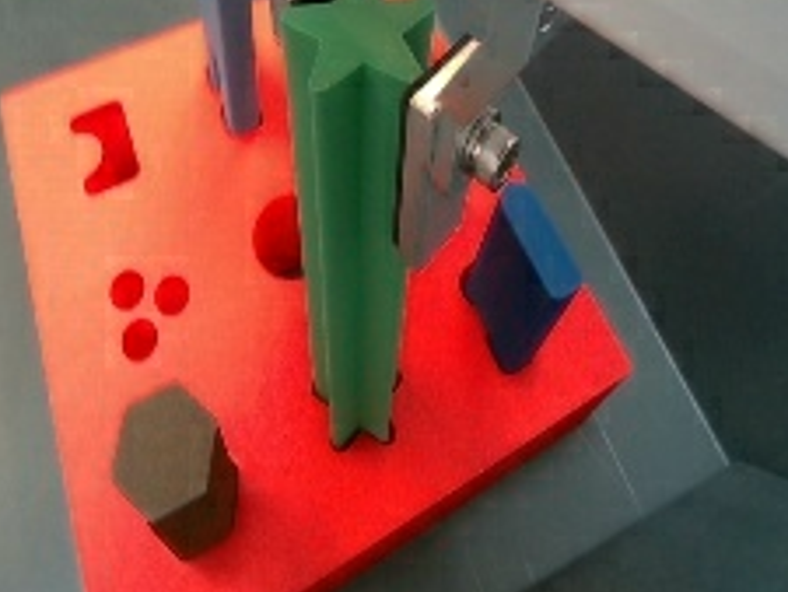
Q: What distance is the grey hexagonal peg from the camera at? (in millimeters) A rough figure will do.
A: 164 millimeters
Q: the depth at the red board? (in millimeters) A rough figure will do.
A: 262 millimeters
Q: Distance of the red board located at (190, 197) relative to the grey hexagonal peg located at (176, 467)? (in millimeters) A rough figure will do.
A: 124 millimeters
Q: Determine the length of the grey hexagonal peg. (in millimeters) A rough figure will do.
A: 51 millimeters
